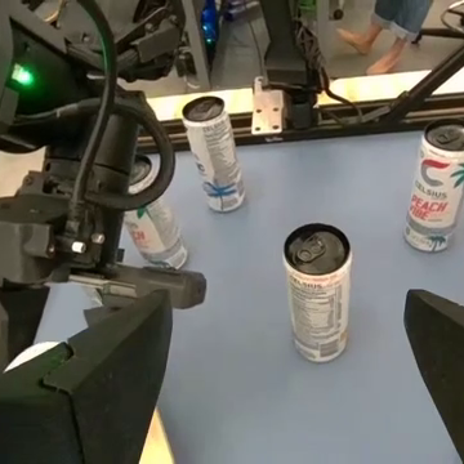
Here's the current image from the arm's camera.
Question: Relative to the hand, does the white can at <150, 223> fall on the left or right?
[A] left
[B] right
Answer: A

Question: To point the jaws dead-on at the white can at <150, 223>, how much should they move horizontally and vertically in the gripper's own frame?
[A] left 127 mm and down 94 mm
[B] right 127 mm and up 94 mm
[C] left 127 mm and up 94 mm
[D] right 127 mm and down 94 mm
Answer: A

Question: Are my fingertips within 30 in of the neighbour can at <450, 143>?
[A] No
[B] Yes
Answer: B

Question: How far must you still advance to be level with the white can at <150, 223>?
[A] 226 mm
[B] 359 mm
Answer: B

